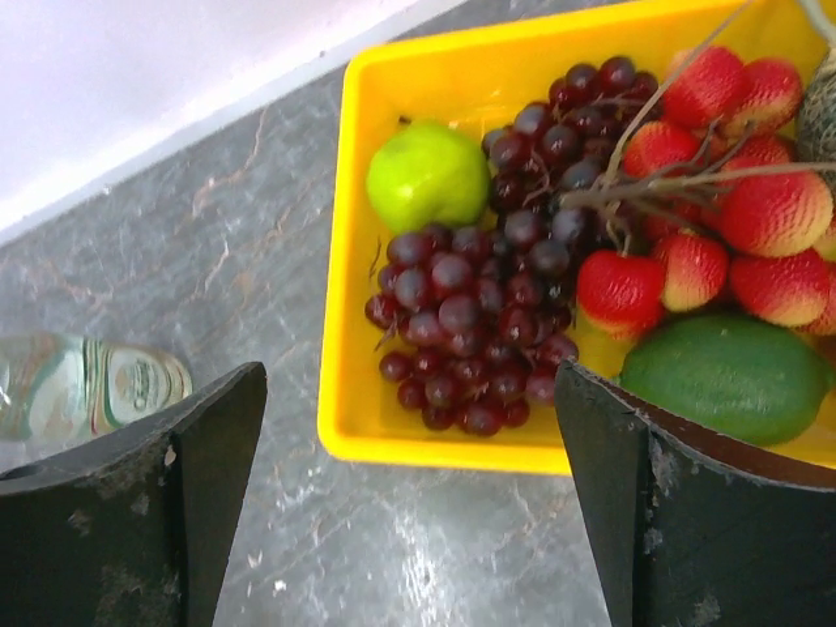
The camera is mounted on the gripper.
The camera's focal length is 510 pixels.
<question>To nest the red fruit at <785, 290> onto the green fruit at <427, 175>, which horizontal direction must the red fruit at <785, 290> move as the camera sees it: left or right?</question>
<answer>Left.</answer>
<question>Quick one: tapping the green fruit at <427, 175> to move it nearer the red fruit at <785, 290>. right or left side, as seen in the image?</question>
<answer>Left.</answer>
